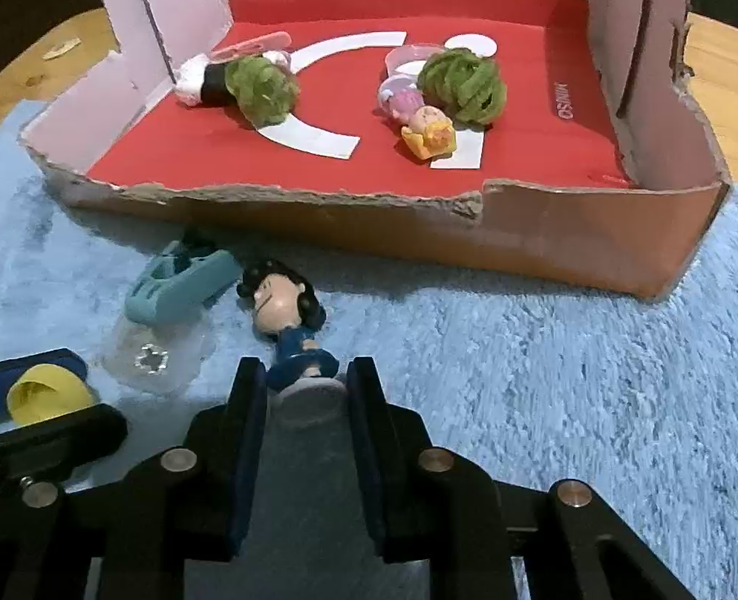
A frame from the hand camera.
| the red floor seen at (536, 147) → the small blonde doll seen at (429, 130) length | 5.0 cm |
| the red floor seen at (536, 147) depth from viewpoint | 18.2 cm |
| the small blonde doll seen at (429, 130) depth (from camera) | 17.2 cm |
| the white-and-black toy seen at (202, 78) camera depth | 21.7 cm |
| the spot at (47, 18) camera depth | 104.5 cm |
